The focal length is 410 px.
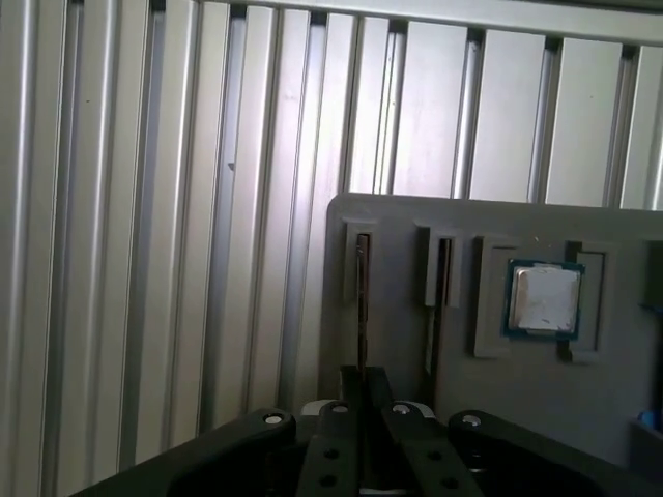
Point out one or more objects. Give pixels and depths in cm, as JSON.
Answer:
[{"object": "grey parts holder", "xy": [394, 222], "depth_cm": 19.5}, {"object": "processor chip", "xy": [544, 298], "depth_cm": 18.8}, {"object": "ram", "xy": [362, 300], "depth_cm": 19.0}]

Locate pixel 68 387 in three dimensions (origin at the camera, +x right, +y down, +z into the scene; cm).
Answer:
(-13.4, 6.9, 20.6)

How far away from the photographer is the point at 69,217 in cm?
20.2

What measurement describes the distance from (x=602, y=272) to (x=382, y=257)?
0.339 ft

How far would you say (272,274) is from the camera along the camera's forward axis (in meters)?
0.205

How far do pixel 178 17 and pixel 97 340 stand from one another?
166 mm

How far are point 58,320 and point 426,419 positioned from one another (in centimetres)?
19.0

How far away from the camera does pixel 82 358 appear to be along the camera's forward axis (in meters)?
0.206

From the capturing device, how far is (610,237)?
19.8 centimetres

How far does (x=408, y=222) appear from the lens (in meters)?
0.195

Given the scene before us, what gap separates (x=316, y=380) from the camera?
0.676ft

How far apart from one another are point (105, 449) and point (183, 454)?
0.158 meters

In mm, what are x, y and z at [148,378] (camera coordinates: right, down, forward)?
(-93, 64, 207)

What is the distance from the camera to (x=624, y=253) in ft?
0.653

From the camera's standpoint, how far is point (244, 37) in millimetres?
201
